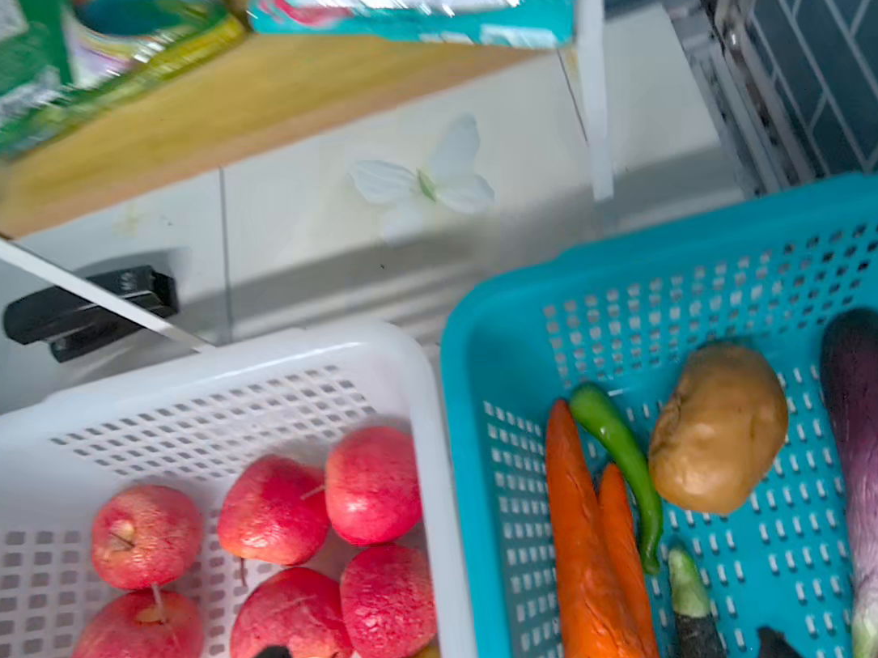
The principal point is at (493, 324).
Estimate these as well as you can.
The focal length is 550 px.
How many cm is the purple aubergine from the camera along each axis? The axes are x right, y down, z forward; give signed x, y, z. (18.3, 0.6, 28.1)
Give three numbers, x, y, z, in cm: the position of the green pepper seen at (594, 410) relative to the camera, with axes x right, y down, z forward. (4.7, 2.9, 31.5)
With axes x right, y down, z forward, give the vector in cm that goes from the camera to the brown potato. (10.2, 3.7, 27.0)
